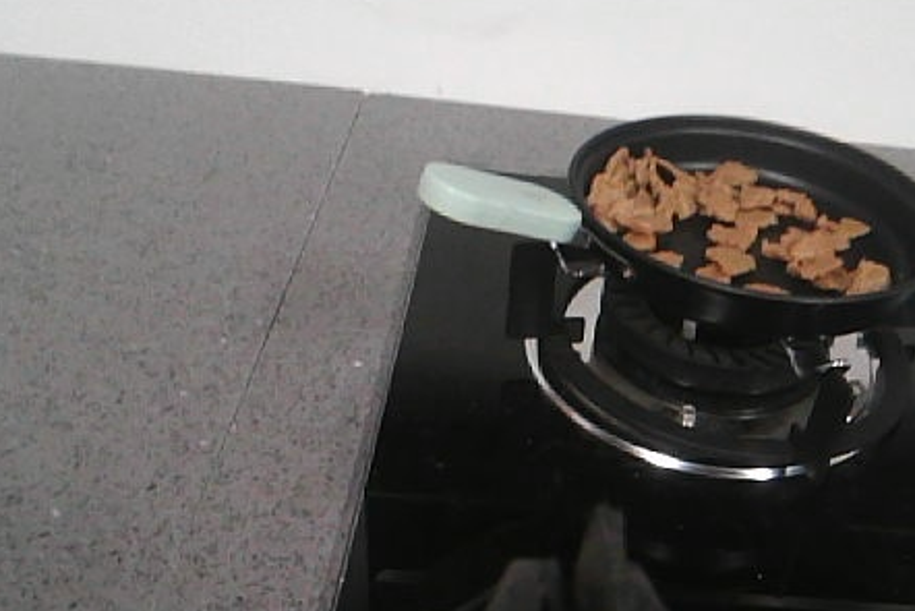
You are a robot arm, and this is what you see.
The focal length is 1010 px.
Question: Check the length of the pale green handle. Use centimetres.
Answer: Roughly 6.1 cm.

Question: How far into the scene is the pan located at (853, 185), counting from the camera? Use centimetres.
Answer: Roughly 48.3 cm.

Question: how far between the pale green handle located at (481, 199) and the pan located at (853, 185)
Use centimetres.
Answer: Roughly 21.3 cm.

